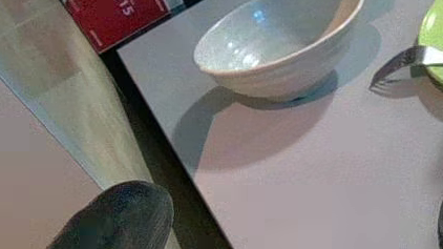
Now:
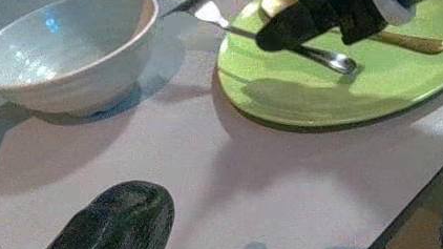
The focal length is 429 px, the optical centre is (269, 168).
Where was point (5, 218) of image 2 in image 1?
[220, 191]
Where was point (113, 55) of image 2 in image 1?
[324, 40]
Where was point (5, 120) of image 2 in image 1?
[213, 105]
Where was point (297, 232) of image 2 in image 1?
out of view
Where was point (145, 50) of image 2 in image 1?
[350, 35]
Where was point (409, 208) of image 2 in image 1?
out of view
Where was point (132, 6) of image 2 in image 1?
out of view
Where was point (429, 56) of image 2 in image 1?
out of view
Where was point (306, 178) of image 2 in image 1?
out of view
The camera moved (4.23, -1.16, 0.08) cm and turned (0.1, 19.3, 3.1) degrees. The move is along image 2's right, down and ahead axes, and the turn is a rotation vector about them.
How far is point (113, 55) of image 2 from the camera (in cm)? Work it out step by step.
Match in image 1: (324, 40)
Lens distortion: small
Without the rotation = (324, 40) rotated by (-0.1, -19.3, -3.1) degrees = (171, 40)
Disparity in x = 171 - 113 = 58 px
Pixels from centre = 171 - 269 = -98 px
Depth = (focal length · move right - pixels from centre · move ahead) / disparity = (429 · 4.23 - (-98) · 0.08) / 58 = (1814.67 - (-7.84)) / 58 = 1822.51 / 58 = 31.4 cm
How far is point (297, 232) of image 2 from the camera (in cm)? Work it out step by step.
Match in image 1: out of view, so can't triangulate
Depth ≈ 25.1 cm
